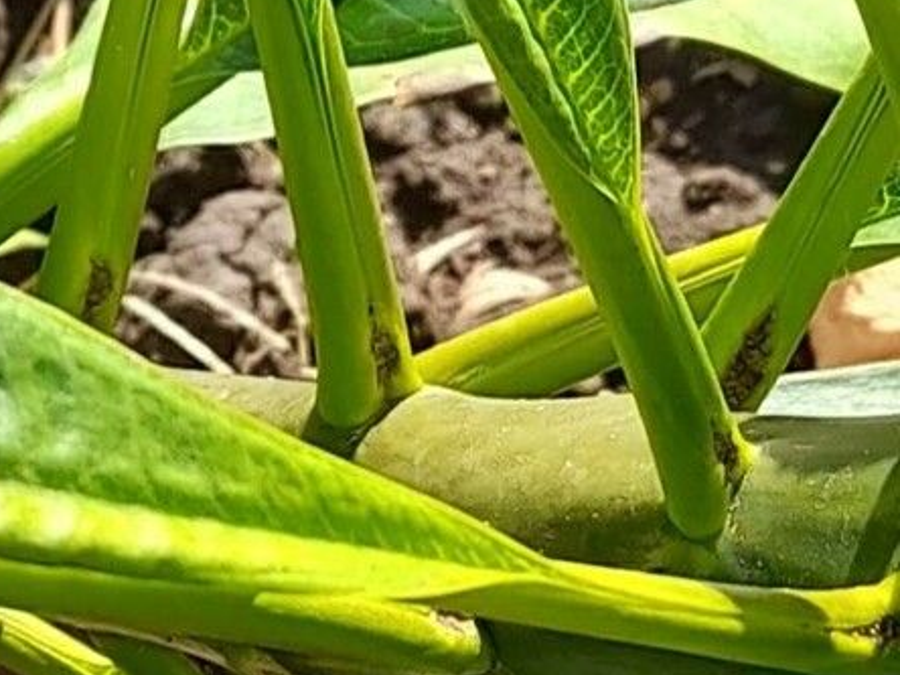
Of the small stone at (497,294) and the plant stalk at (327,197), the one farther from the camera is the small stone.
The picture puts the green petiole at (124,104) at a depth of 45cm.
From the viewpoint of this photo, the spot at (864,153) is 41cm away.
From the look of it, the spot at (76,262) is 46cm from the camera.
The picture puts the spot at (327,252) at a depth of 42cm.
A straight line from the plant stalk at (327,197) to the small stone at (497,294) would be 23cm long.
